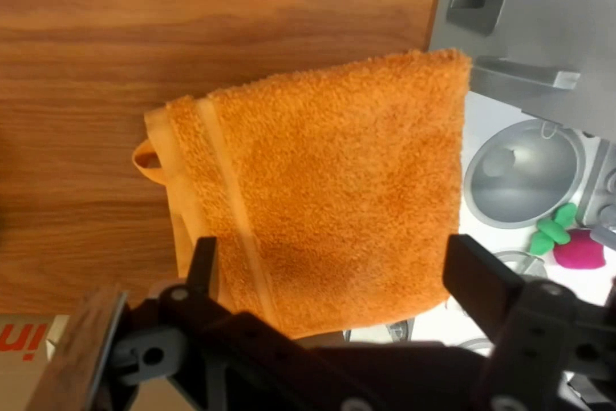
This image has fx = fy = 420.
- Is the towel at (326, 182) small enough across to fit a 10 inches opening?
- yes
- How far away does the towel at (326, 182) sit from the point where this was shot?
- Maybe 9.9 inches.
